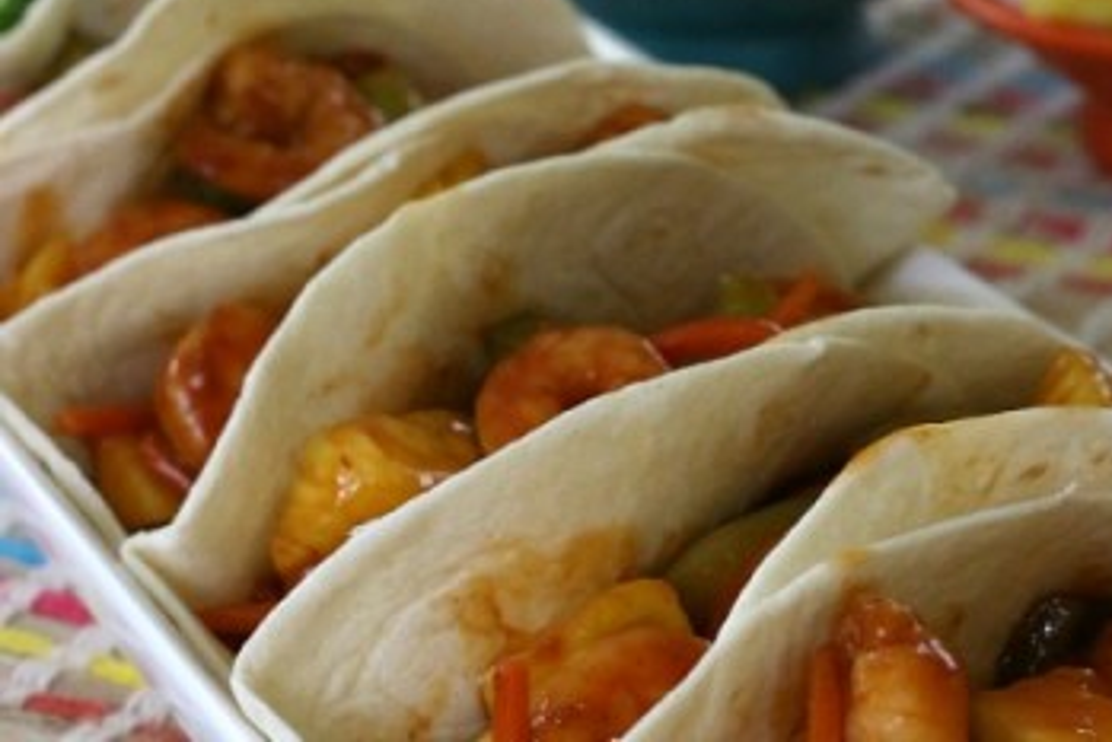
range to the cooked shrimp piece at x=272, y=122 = 86 cm.
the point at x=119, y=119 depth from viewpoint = 86 cm.
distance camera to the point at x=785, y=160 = 82 cm.
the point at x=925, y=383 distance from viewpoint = 75 cm.
